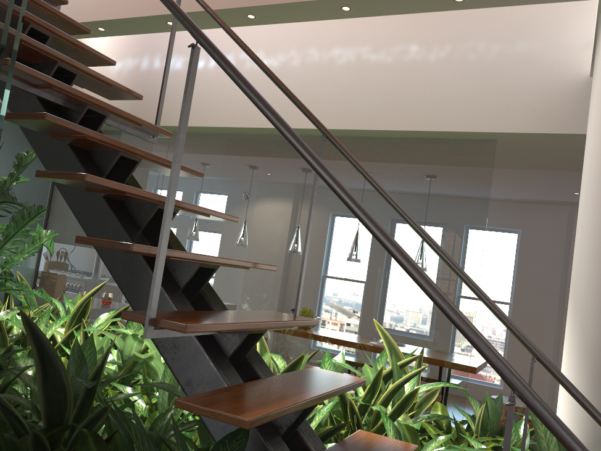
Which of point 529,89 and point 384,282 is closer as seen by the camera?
point 529,89

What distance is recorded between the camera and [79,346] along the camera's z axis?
6.93ft

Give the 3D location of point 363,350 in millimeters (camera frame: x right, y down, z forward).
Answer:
(387, 766, 3343)

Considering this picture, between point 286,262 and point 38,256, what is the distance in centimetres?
235

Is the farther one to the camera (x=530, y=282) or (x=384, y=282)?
(x=530, y=282)

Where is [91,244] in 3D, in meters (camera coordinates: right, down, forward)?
(-0.54, 0.05, 1.41)

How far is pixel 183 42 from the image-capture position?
411 cm

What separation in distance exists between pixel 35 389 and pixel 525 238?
260 inches

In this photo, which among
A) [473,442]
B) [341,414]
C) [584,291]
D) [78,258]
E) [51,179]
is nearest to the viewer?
[51,179]

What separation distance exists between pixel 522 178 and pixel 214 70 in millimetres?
3079

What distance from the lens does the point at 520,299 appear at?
23.8 feet

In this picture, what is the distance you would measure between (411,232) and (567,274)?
4566mm

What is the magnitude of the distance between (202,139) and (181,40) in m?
0.76

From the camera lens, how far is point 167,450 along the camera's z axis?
204 centimetres

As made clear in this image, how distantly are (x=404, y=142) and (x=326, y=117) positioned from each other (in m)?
0.52

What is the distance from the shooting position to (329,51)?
357cm

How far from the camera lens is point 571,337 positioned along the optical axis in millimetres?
2090

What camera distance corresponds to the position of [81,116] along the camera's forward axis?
6.46 feet

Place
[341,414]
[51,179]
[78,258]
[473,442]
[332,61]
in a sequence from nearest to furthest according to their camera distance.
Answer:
[51,179]
[473,442]
[341,414]
[332,61]
[78,258]

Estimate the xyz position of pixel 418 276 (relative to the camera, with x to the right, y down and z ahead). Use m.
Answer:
(0.22, 0.09, 1.01)

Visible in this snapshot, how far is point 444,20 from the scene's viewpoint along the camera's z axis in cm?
326

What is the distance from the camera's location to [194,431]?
6.82 feet

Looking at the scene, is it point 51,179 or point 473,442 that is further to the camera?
point 473,442
